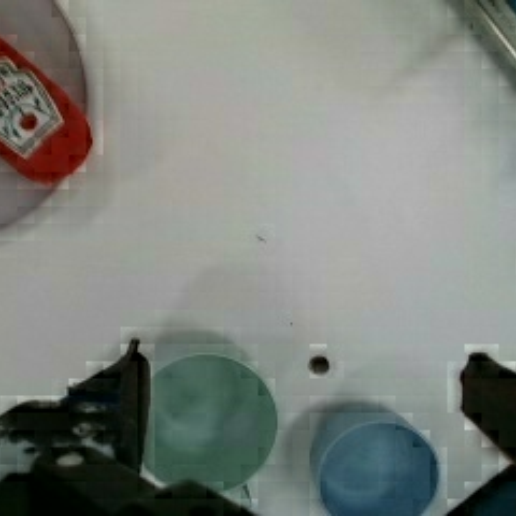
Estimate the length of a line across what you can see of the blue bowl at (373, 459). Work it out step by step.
Physical span: about 10.0 cm
Opposite edges: (310, 461), (437, 461)
Span in the image = 437 - 310 = 127 px
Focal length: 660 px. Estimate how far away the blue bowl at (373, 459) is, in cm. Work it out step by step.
Distance = focal length * physical span / span in the image = 660 * 10.0 / 127 = 52.0 cm
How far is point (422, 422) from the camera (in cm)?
55.0
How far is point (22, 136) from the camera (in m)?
0.451
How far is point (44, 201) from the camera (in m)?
0.502
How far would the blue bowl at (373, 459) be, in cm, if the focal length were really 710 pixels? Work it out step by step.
Distance = focal length * physical span / span in the image = 710 * 10.0 / 127 = 55.9 cm
